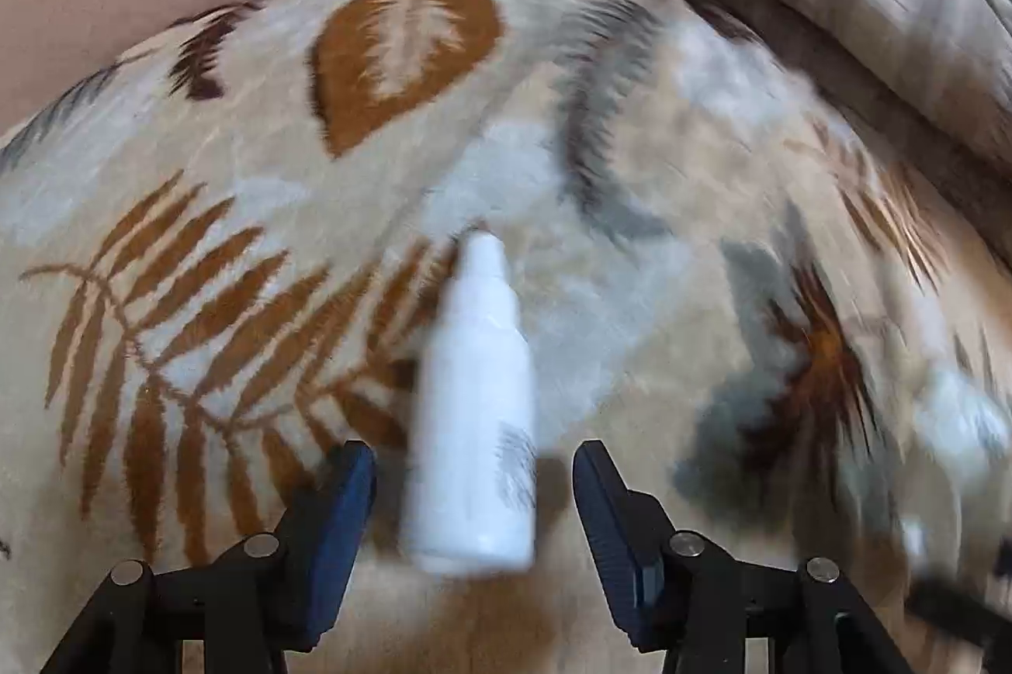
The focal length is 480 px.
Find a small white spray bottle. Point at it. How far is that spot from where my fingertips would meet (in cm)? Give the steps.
Where the fingertips would meet: at (474, 453), depth ≈ 13.1 cm
Small white spray bottle: at (473, 419), depth ≈ 10.2 cm
Ahead = object depth − fingertip depth = 10.2 − 13.1 = -2.9 cm
Right of the fingertips ≈ 0.0 cm
Down from the fingertips ≈ -1.5 cm
Straight-line distance = √(ahead² + right² + down²) = √((-2.9)² + 0.0² + (-1.5)²) = 3.3 cm
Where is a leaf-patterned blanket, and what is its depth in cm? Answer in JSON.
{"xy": [167, 247], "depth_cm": 14.2}
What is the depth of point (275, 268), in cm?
14.3
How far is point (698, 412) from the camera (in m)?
0.14
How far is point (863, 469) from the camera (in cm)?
13.8
